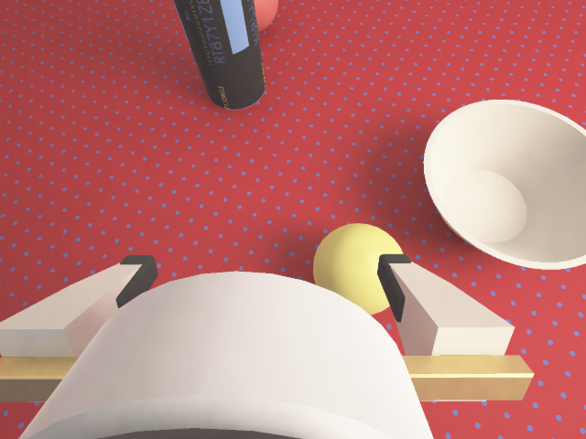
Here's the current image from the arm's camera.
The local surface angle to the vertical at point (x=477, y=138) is 31 degrees.
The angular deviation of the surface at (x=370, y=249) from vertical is 80 degrees.
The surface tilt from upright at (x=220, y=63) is 0 degrees.
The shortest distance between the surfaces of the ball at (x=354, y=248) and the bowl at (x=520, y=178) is 31 mm.
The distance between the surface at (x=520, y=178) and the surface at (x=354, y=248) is 160 mm.
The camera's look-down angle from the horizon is 68 degrees.
